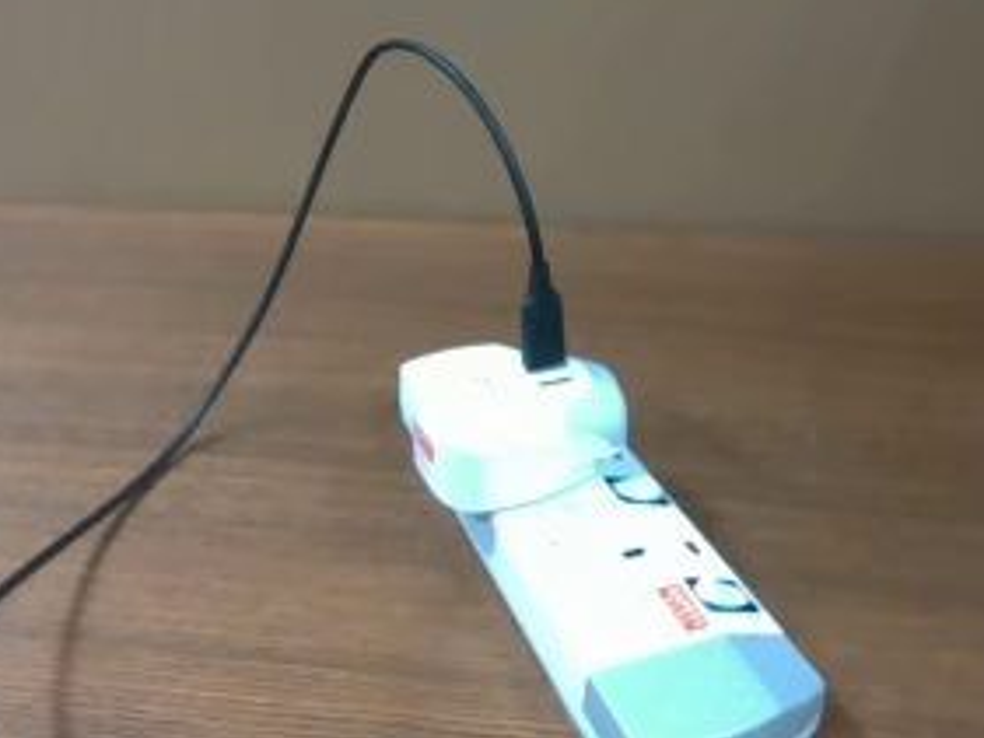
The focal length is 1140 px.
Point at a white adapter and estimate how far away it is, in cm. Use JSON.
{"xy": [684, 683], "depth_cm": 30.5}
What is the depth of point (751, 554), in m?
0.390
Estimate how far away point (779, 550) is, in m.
0.392
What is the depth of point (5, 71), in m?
0.647
